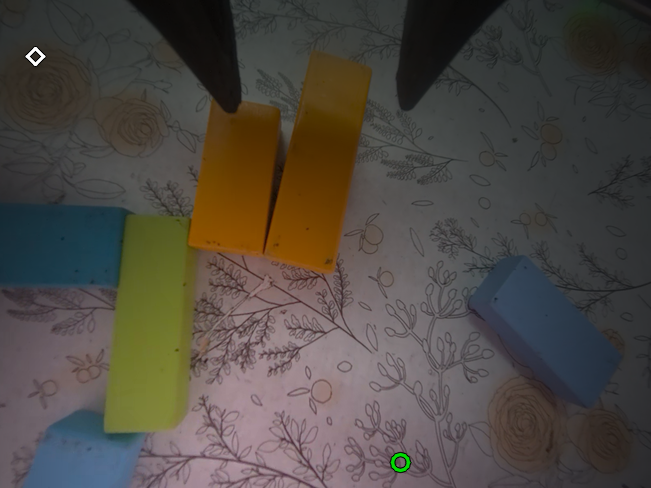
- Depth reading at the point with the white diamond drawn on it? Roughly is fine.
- 5 inches
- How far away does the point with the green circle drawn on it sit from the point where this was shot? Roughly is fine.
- 5 inches
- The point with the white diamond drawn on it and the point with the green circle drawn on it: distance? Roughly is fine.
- 9 inches
